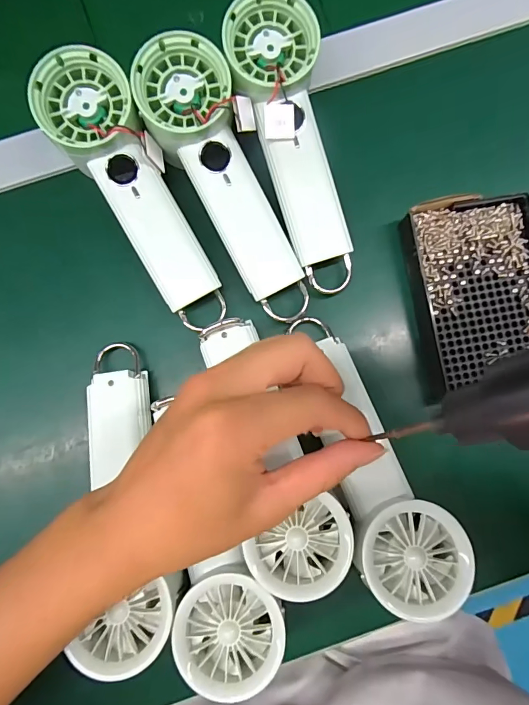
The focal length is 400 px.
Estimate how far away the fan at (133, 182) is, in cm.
28.1
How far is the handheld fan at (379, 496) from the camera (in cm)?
26.3
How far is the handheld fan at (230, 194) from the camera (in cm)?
28.5
